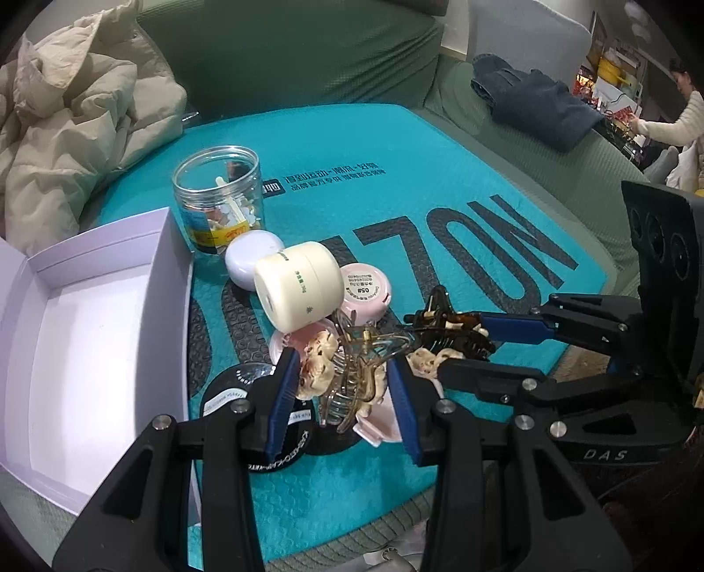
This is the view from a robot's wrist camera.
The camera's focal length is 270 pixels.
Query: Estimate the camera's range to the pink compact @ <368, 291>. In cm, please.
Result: 20.1cm
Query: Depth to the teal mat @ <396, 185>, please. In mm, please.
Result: 331mm
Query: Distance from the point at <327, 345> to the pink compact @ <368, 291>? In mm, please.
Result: 95mm
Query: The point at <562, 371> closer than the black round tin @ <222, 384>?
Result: nope
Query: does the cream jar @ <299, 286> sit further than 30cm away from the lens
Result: nope
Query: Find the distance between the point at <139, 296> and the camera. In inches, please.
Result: 7.2in
